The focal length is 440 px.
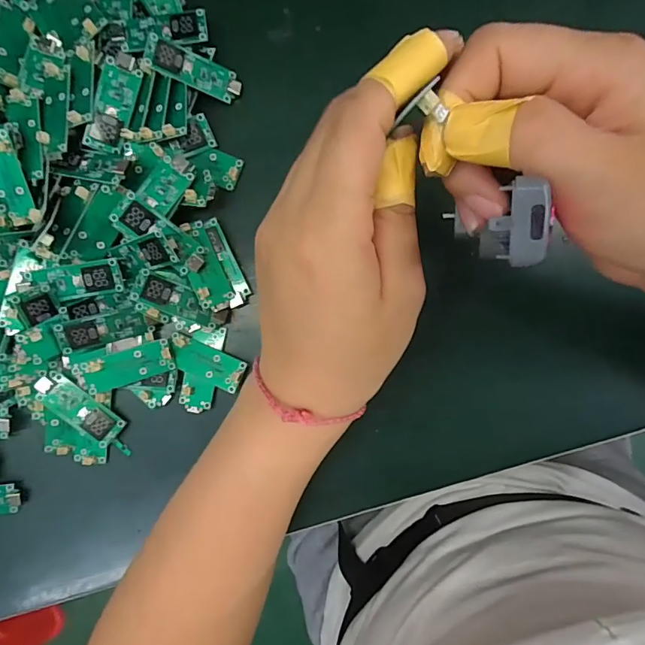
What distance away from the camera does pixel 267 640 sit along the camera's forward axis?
1.276 feet

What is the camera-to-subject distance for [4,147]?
226 millimetres

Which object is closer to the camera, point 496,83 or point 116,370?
point 496,83

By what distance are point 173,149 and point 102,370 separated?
129 mm

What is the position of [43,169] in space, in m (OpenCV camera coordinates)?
(-0.149, -0.082, 0.237)

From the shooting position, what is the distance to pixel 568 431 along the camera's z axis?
0.247 m

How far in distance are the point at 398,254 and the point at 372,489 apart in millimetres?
150

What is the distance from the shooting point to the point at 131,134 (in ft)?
0.777

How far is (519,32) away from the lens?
128mm

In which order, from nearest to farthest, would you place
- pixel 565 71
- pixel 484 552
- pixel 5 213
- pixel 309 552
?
pixel 565 71 < pixel 5 213 < pixel 484 552 < pixel 309 552

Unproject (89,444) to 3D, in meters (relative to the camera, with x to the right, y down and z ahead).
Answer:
(-0.136, 0.071, 0.258)

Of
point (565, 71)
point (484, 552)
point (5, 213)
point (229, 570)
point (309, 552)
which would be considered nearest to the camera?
point (565, 71)

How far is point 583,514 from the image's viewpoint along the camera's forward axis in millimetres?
291

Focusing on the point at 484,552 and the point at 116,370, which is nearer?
the point at 116,370

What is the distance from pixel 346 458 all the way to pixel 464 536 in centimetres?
12.0

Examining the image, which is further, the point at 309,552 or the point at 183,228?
the point at 309,552

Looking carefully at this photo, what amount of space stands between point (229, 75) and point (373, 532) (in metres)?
0.340

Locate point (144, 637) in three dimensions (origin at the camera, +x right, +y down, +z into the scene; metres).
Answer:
(-0.084, 0.148, 0.208)

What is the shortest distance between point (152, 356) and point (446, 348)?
0.167 meters

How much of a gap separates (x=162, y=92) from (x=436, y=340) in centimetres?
20.2

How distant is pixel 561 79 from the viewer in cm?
12.9

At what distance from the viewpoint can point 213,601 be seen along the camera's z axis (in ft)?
0.650

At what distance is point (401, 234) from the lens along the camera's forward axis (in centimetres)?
14.9
